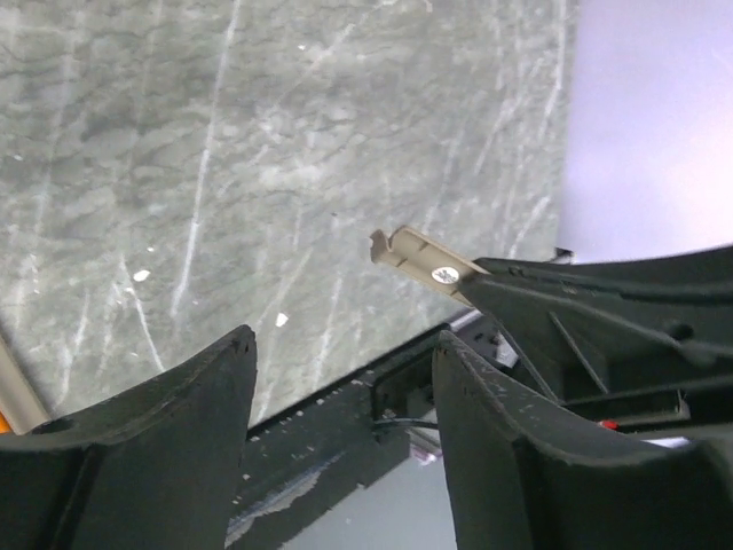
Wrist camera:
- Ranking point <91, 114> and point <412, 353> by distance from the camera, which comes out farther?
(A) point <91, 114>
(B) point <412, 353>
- (B)
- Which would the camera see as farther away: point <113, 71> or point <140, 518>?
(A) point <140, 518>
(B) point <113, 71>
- (B)
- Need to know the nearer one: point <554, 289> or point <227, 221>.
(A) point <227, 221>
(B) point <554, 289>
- (B)
